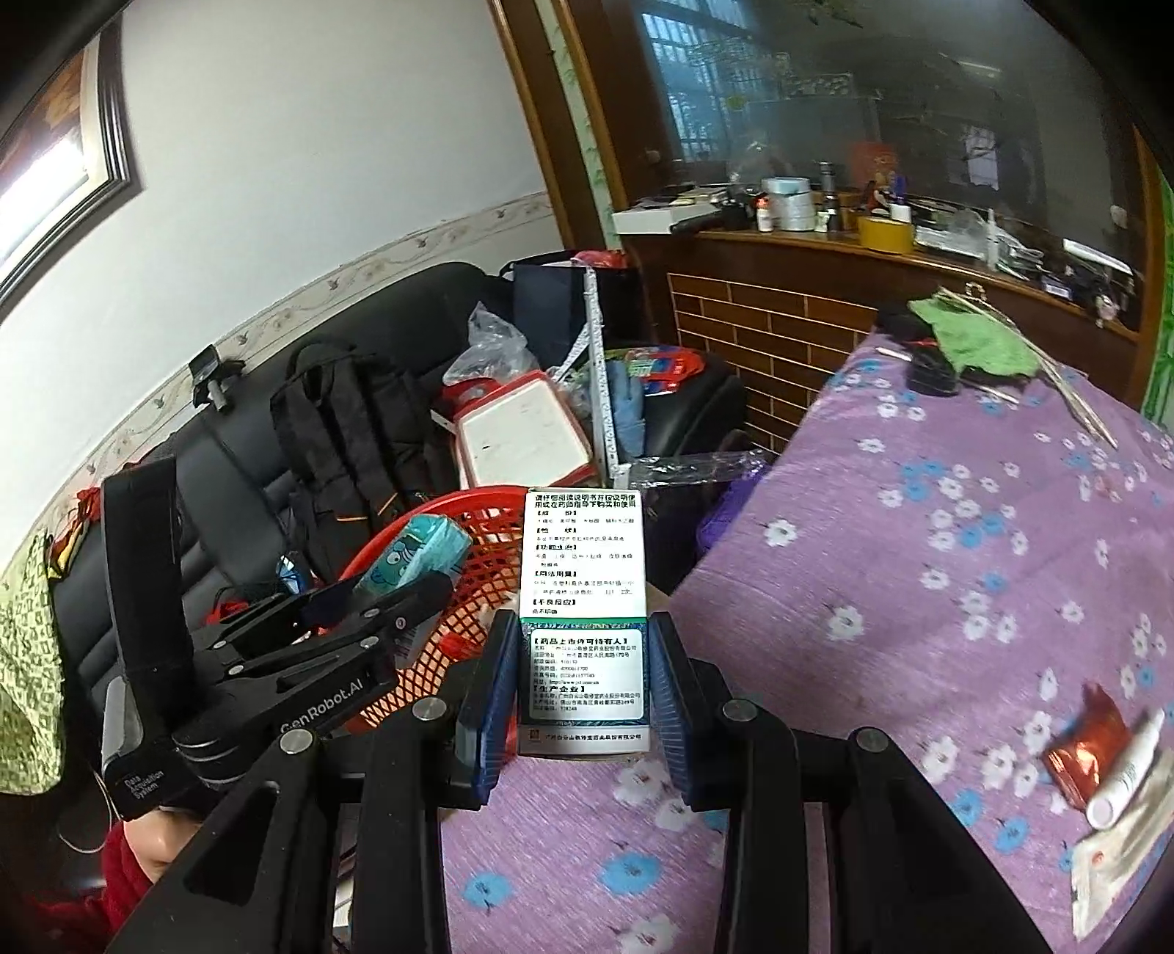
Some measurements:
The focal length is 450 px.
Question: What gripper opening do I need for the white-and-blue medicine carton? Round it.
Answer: roughly 0.03 m

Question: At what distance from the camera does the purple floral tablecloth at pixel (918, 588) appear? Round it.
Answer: Somewhere near 0.23 m.

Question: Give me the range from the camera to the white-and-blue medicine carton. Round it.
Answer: About 0.12 m from the camera.

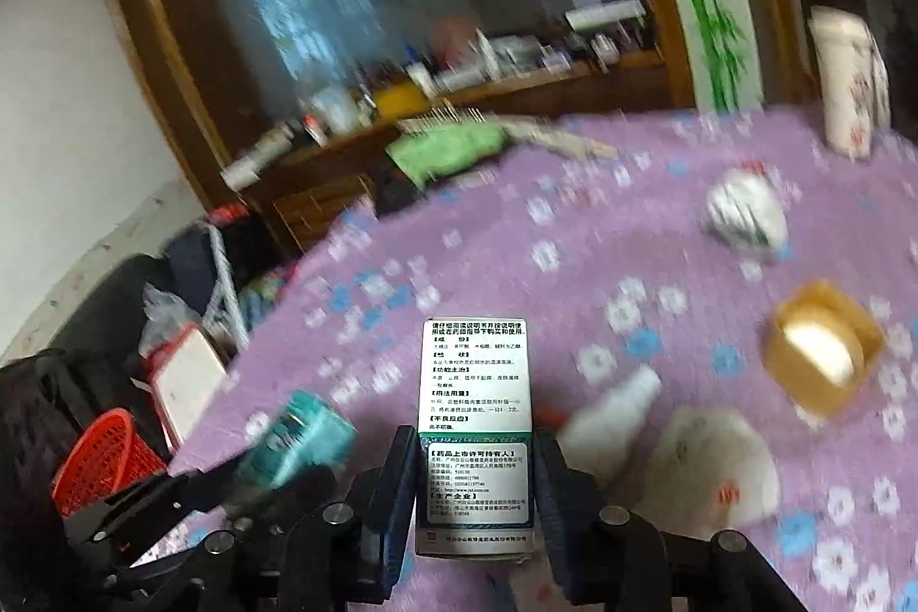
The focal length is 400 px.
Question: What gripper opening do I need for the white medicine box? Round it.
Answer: roughly 0.03 m

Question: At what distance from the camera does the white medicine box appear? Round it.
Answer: Somewhere near 0.12 m.

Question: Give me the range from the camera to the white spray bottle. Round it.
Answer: About 0.17 m from the camera.

